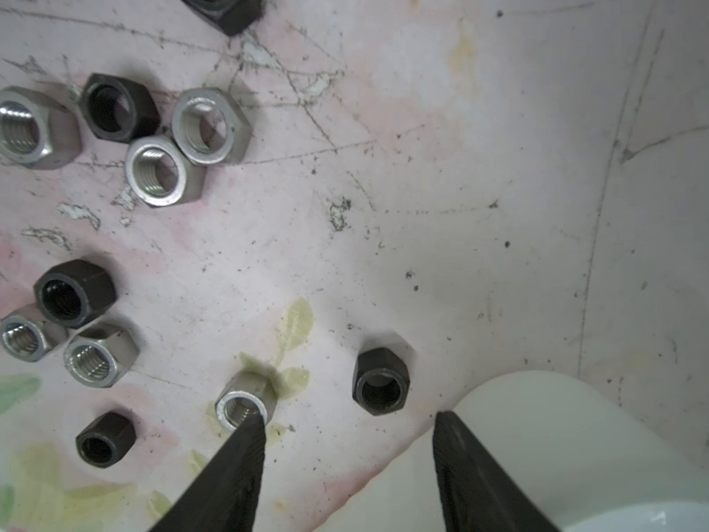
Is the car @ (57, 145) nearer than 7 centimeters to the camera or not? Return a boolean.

No car in view, so I can't say.

